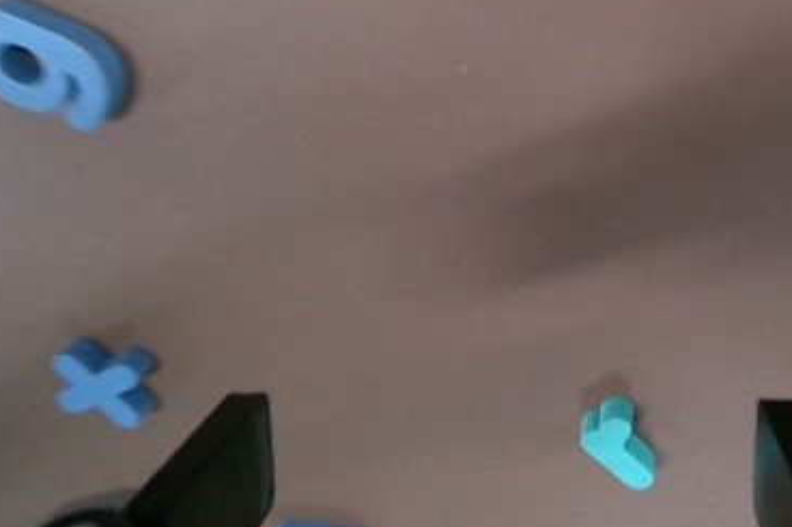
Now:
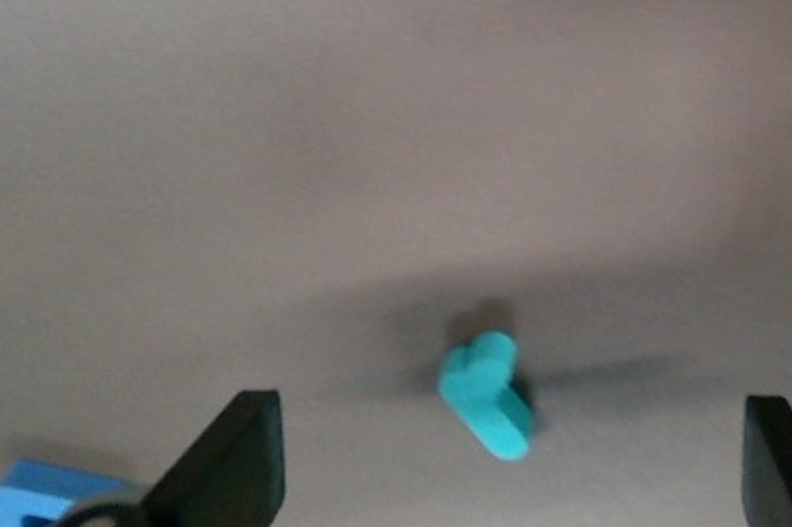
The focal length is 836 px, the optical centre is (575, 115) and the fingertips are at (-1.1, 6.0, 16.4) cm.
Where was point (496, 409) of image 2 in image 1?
[626, 454]
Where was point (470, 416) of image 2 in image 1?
[607, 461]
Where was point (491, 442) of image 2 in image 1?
[626, 477]
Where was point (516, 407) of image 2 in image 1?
[641, 450]
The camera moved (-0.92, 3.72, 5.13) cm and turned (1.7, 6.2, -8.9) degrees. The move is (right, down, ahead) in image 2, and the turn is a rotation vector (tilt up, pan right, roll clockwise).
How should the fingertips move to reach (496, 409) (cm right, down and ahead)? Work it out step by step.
Same point in image 1: (626, 454)
Lens distortion: small
Corrected for the turn = (626, 454) rotated by (-1.7, -6.2, 8.9) degrees = (480, 481)
Disparity in y = 481 - 409 = 72 px
Pixels from centre = 481 - 115 = 366 px
Depth = (focal length · move down - pixels from centre · move ahead) / disparity = (836 · 3.72 - 366 · 5.13) / 72 = (3109.92 - 1877.58) / 72 = 1232.34 / 72 = 17.1 cm
Right of the camera = (x - centre x) · depth / focal length = (496 - 575) · 17.1 / 836 = -1.6 cm
Down from the camera = (y - centre y) · depth / focal length = (409 - 115) · 17.1 / 836 = 6.0 cm
Offset = (right, down, depth) - fingertips = (-1.6, 6.0, 17.1) - (-1.1, 6.0, 16.4) = (-0.5, 0.0, 0.7) cm
Between the fingers? maybe
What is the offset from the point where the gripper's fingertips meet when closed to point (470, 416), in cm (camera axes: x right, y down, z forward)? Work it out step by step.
Same point in image 1: (607, 461)
Lens distortion: small
Corrected for the turn = (607, 461) rotated by (-1.7, -6.2, 8.9) degrees = (460, 486)
Disparity in y = 486 - 416 = 70 px
Pixels from centre = 486 - 115 = 371 px
Depth = (focal length · move down - pixels from centre · move ahead) / disparity = (836 · 3.72 - 371 · 5.13) / 70 = (3109.92 - 1903.23) / 70 = 1206.69 / 70 = 17.2 cm
Right of the camera = (x - centre x) · depth / focal length = (470 - 575) · 17.2 / 836 = -2.2 cm
Down from the camera = (y - centre y) · depth / focal length = (416 - 115) · 17.2 / 836 = 6.2 cm
Offset = (right, down, depth) - fingertips = (-2.2, 6.2, 17.2) - (-1.1, 6.0, 16.4) = (-1.1, 0.2, 0.8) cm
Between the fingers? maybe
